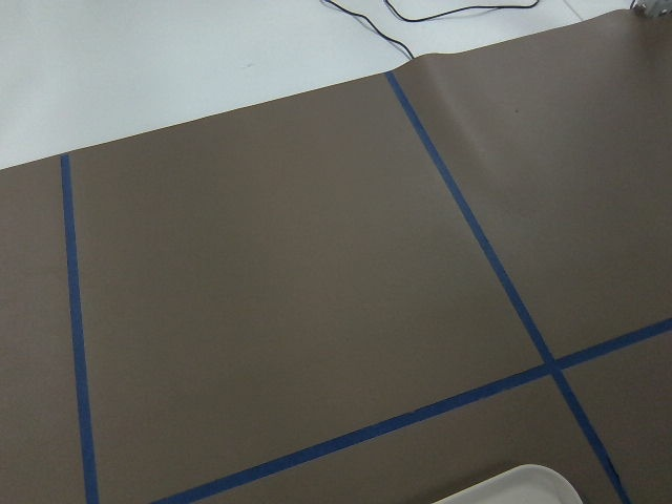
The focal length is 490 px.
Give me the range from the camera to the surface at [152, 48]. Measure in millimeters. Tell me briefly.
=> The depth of the surface at [152, 48] is 802 millimetres.
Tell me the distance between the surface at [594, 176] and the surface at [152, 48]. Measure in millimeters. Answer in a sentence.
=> The distance from the surface at [594, 176] to the surface at [152, 48] is 691 millimetres.
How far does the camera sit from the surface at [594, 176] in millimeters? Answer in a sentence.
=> The estimated depth of the surface at [594, 176] from the camera is 530 millimetres.
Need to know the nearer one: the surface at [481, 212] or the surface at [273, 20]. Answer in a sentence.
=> Of the surface at [481, 212] and the surface at [273, 20], the shallower in depth is the surface at [481, 212].
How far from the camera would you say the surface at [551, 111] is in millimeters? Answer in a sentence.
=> The distance between the lens and the surface at [551, 111] is 575 millimetres.
